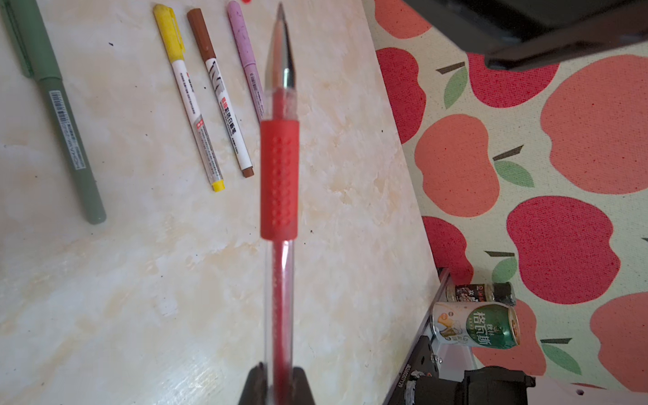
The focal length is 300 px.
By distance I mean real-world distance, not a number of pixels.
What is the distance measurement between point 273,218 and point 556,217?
25.50 inches

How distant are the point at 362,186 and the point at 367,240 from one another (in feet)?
0.238

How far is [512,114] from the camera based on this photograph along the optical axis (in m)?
0.577

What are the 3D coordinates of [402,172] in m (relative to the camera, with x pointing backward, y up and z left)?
(-0.587, 0.051, -0.137)

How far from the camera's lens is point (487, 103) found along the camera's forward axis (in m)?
0.589

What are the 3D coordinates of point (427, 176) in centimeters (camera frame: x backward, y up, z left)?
(-66.9, 4.9, -20.4)

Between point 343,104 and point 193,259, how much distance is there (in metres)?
0.316

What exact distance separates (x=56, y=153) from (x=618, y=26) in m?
0.229

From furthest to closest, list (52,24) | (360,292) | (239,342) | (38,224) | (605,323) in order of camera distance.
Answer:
1. (605,323)
2. (360,292)
3. (239,342)
4. (52,24)
5. (38,224)

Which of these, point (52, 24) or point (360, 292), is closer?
point (52, 24)

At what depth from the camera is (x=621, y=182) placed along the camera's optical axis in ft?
1.767

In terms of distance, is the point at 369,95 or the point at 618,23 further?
the point at 369,95

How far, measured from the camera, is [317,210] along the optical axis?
0.354 m

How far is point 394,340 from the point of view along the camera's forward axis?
1.462 feet

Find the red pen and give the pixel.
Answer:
(278, 178)

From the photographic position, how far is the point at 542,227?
59.9 centimetres

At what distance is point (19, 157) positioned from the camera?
0.140 m

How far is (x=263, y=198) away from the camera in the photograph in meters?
0.077
